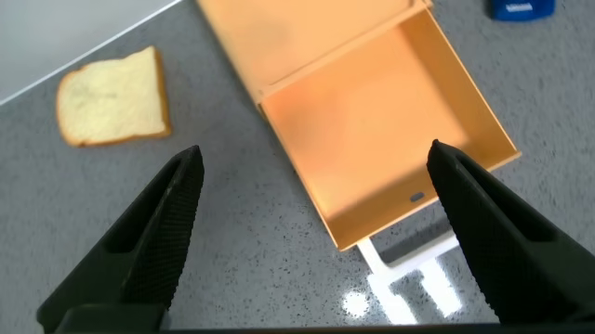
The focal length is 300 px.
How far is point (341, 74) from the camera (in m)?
0.363
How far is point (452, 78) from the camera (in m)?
0.315
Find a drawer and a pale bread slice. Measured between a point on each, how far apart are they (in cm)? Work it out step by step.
Drawer: at (390, 130), depth: about 35.1 cm
Pale bread slice: at (112, 97), depth: about 36.2 cm
Difference across the image: about 33.6 cm
Depth difference = 36.2 - 35.1 = 1.1 cm
Total distance = sqrt(difference across the image^2 + depth difference^2) = sqrt(33.6^2 + 1.1^2) = 33.6 cm
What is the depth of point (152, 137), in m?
0.373
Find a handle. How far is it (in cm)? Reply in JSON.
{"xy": [421, 257], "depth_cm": 30.4}
